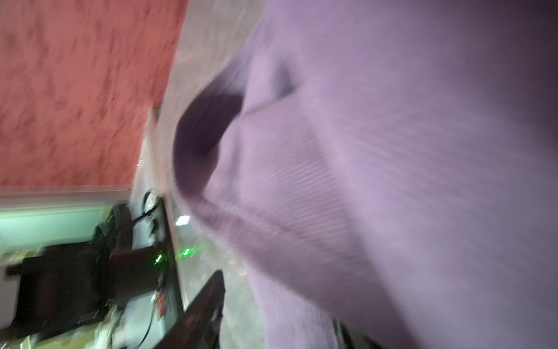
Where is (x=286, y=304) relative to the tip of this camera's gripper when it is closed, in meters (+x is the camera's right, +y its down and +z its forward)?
(0.006, 0.020, 0.017)

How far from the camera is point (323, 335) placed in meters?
0.097

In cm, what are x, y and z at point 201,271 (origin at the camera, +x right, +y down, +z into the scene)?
(-8.0, 10.0, 21.2)

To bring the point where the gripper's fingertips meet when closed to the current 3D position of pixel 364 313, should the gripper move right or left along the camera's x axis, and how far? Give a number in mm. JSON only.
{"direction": "right", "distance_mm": 31}

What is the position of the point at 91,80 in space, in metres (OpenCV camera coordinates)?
(-0.342, -0.159, 0.364)

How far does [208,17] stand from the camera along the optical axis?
22.0 cm

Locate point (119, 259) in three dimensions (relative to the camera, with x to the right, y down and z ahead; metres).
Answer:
(-0.206, 0.107, 0.259)

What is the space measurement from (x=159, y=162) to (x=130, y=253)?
0.477ft

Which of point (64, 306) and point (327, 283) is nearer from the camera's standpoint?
point (327, 283)

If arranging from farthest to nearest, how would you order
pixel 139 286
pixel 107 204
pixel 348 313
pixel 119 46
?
pixel 107 204 > pixel 119 46 > pixel 139 286 > pixel 348 313

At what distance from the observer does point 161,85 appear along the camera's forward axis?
0.414 m

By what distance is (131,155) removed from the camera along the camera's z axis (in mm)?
506

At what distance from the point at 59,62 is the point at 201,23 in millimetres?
289

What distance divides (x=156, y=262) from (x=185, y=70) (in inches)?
9.98

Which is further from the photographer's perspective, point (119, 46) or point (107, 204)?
point (107, 204)

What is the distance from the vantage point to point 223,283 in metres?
0.093

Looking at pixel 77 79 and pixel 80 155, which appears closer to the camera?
pixel 77 79

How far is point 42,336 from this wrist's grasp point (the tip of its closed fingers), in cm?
25.9

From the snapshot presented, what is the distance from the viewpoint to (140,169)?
0.485 meters

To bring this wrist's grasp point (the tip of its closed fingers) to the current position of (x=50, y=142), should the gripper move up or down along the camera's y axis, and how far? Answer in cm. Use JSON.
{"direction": "up", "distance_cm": 10.9}

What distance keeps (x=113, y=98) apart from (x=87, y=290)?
33.7 cm

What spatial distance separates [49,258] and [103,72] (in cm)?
30.7

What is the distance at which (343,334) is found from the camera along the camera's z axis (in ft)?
0.260

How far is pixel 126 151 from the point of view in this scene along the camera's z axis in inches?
19.33

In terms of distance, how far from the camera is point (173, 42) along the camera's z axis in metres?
0.371

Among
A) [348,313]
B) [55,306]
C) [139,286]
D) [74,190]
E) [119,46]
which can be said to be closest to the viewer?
[348,313]

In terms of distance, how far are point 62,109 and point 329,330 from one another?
549 millimetres
